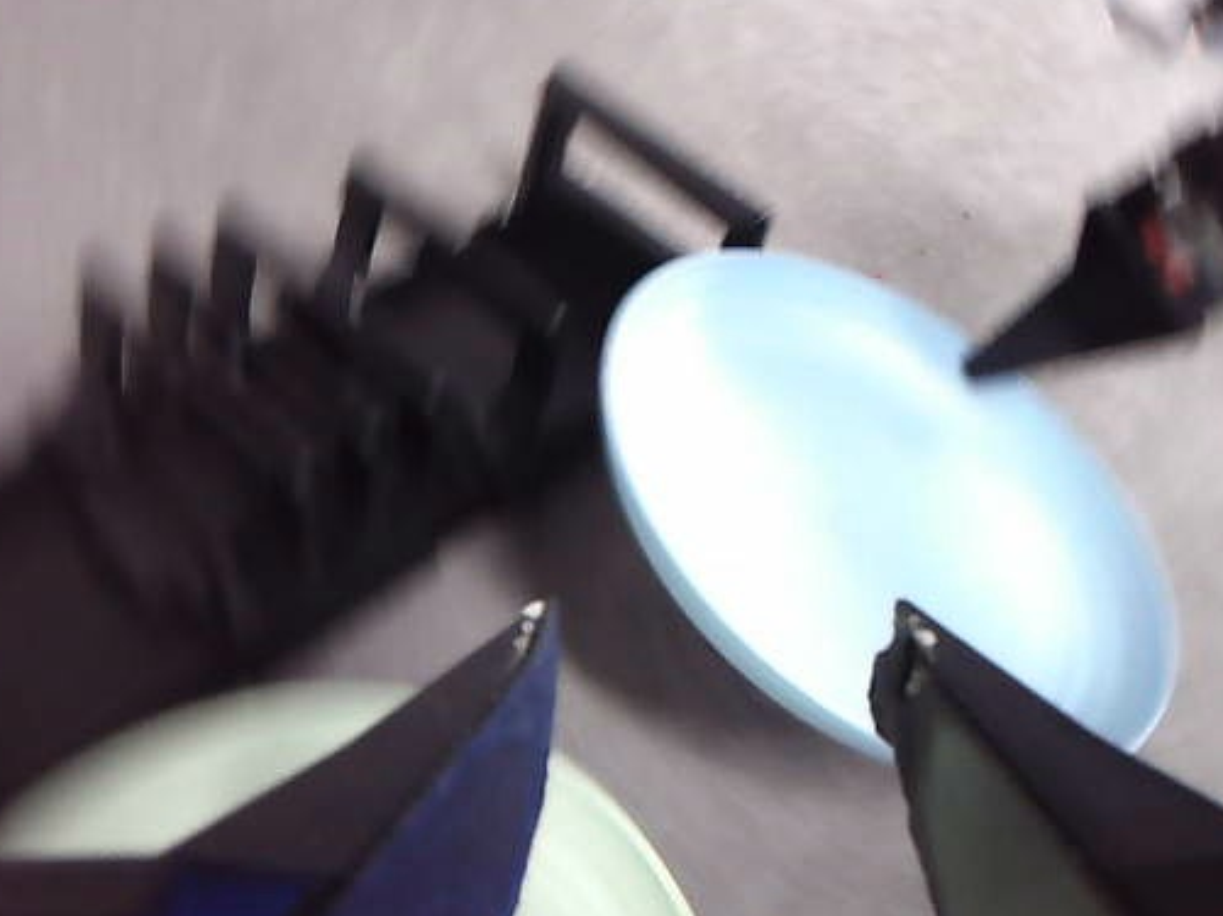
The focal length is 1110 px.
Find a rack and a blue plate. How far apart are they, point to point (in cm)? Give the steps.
Rack: pixel (391, 370), depth ≈ 34.1 cm
Blue plate: pixel (877, 492), depth ≈ 40.8 cm
Offset across the image ≈ 16.4 cm
Depth offset = 40.8 - 34.1 = 6.7 cm
Distance = √(offset across the image² + depth offset²) = √(16.4² + 6.7²) = 17.7 cm
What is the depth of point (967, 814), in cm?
10.2
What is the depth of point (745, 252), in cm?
41.9
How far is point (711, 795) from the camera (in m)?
0.35
